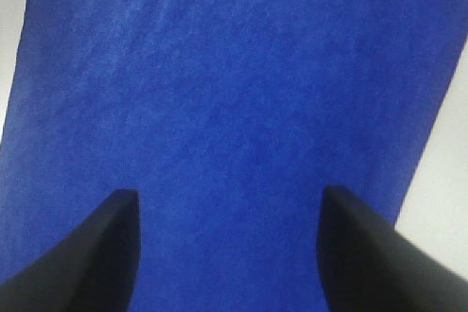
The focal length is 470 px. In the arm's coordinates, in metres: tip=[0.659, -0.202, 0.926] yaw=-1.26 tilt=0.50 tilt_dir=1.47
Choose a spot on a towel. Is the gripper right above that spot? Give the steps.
Towel: at (236, 78)
Going straight down, the gripper lands at: (359, 105)
Gap right in the image ≈ -0.084 m
Gap up in the image ≈ 0.011 m
Image right, in the arm's axes = (cos(yaw), sin(yaw)) = (cos(-1.26), sin(-1.26)) = (0.306, -0.952)
Image up, in the arm's axes = (-sin(yaw), cos(yaw)) = (0.952, 0.306)
Move = gap right × image right + gap up × image up = -0.084 × (0.306, -0.952) + 0.011 × (0.952, 0.306) = (-0.015, 0.083) m
Goal = tip + move = (0.659, -0.202) + (-0.015, 0.083) = (0.644, -0.119) m
Distance to move = √((-0.015)² + 0.083²) = 0.084 m
Lined up (within 0.02 m)? 0.084 ≥ 0.02, so no
